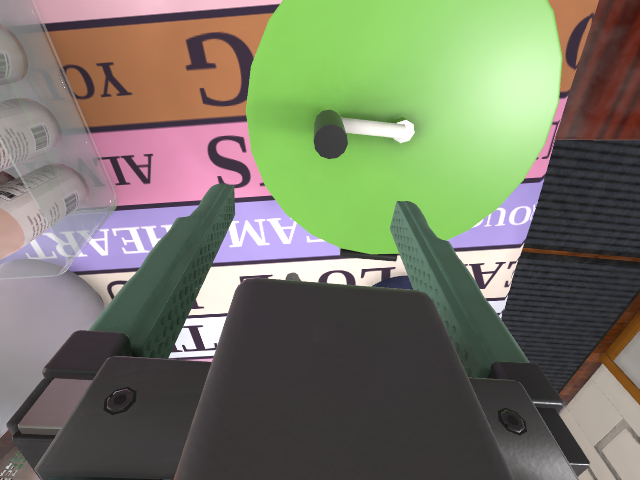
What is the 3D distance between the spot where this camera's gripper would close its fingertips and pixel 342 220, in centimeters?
14.7

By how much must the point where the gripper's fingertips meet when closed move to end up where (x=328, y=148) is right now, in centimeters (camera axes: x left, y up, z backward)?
(-0.8, 4.2, -4.2)

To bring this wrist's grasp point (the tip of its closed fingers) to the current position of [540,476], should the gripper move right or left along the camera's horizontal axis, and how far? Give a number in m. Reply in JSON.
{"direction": "right", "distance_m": 0.037}

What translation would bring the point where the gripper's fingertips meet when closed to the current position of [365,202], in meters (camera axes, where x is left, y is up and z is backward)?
(-0.045, 0.018, -0.136)

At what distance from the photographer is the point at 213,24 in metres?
0.362

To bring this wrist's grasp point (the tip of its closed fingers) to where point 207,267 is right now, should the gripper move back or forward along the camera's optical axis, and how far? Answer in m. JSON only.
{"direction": "back", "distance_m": 0.045}

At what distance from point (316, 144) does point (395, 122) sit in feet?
0.283

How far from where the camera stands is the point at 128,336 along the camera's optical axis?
0.077 metres

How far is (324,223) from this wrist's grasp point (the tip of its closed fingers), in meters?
0.147

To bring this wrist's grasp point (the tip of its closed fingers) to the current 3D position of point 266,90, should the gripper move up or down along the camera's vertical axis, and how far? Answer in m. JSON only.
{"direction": "up", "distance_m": 0.099}

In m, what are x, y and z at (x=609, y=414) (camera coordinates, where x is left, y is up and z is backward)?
(-1.529, -0.922, -1.726)

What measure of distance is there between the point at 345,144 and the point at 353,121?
53 mm

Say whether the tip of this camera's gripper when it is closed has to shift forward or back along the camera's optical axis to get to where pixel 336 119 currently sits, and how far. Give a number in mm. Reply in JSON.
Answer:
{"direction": "forward", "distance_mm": 53}

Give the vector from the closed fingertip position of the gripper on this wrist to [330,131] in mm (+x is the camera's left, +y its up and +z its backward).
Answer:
(-9, 51, -36)

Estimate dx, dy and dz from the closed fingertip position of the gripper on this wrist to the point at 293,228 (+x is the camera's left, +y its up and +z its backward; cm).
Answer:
(3.8, 0.1, -33.0)

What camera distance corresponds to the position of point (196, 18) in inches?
14.12

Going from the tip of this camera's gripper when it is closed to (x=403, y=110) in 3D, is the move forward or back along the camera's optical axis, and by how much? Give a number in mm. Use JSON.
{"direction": "forward", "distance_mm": 94}

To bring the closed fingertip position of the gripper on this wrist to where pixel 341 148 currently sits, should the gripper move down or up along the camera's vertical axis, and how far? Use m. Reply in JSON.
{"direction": "up", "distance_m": 0.042}

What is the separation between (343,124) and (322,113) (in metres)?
0.019

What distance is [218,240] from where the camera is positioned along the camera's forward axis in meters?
0.139
